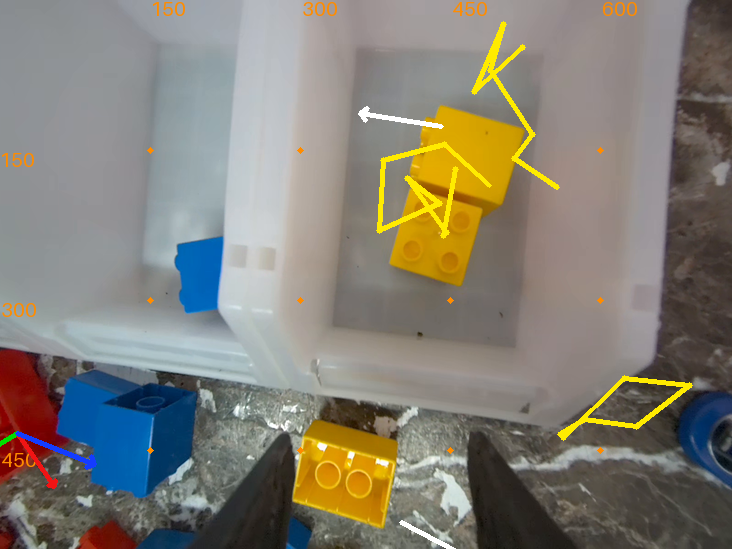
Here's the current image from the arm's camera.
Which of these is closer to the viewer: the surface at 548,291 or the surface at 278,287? The closer one is the surface at 278,287.
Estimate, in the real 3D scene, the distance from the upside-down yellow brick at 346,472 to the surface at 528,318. I'd say 11.6 centimeters.
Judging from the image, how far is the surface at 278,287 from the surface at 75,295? approx 12.7 centimeters
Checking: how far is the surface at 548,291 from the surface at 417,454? Roughly 10.9 centimeters in a straight line.
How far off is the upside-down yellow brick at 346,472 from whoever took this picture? That's 15.5 centimeters.
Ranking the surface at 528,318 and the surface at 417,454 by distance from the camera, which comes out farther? the surface at 417,454
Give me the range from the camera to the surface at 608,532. That's 15.5 centimeters.
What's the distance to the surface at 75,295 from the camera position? Estimated at 15.5 centimeters.
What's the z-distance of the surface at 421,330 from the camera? It's 16.7 centimeters away.
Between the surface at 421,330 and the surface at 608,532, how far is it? 13.8 centimeters
